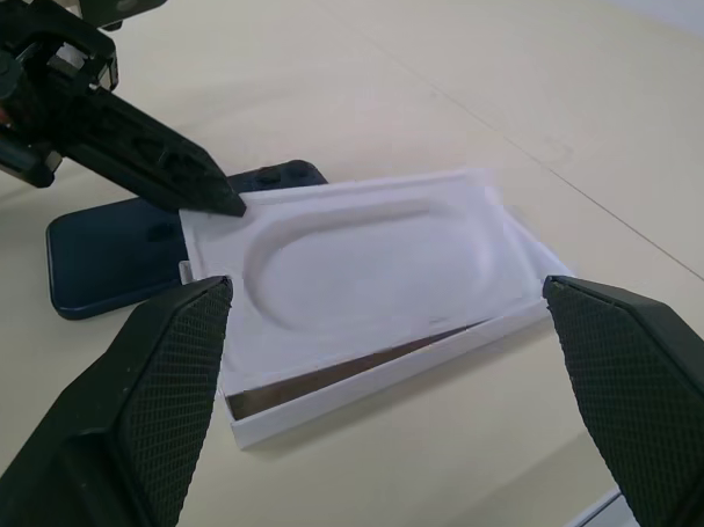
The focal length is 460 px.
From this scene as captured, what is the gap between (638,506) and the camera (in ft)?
0.230

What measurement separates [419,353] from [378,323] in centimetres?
2.1

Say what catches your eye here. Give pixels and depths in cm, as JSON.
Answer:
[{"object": "white box", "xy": [368, 388], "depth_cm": 18.2}]

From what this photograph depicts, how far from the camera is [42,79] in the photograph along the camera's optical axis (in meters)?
0.158

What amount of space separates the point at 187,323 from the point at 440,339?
5.44 inches

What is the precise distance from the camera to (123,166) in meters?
0.180

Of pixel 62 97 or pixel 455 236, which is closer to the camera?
pixel 62 97

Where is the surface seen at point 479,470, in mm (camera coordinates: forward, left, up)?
(165, -46, -75)

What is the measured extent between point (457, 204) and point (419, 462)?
0.131 m

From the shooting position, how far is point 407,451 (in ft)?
0.557

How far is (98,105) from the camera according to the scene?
0.551 feet

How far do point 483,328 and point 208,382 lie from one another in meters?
0.144

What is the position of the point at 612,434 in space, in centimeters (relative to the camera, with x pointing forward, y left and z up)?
(7.6, -4.4, -2.9)

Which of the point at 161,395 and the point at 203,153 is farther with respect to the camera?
the point at 203,153

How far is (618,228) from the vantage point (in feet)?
0.881

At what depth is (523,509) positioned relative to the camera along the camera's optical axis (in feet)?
0.508

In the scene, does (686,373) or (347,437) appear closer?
(686,373)

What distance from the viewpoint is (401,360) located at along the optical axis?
186mm
